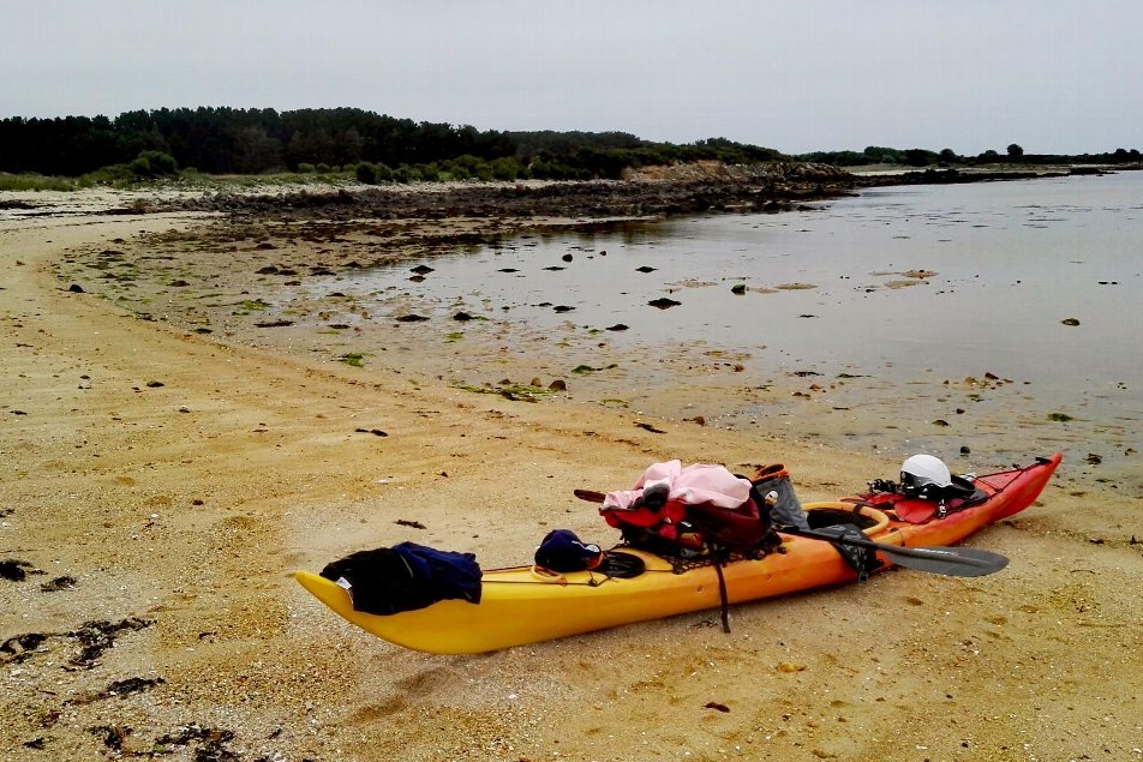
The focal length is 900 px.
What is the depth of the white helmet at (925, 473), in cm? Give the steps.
Edge pixels: (899, 470), (950, 471)
Real span ≈ 34.2 cm
Apparent span = √((950 - 899)² + (471 - 470)²) = 51 px
Distance from the camera = focal length × real span / apparent span = 900 × 34.2 / 51 = 603.5 cm
